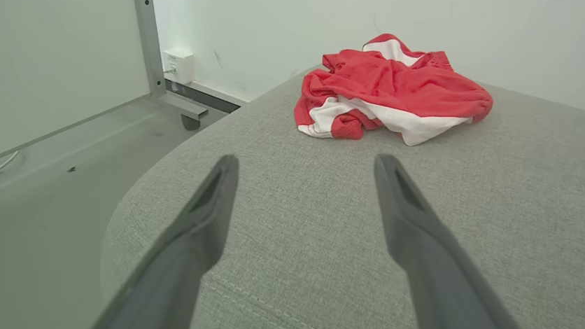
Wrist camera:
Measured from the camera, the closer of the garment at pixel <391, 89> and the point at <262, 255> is the point at <262, 255>.
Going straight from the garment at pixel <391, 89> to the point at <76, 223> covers 70 centimetres.
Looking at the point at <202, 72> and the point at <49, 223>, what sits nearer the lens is the point at <49, 223>.
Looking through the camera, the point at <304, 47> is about 84 centimetres away.
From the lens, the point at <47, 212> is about 74 centimetres away.
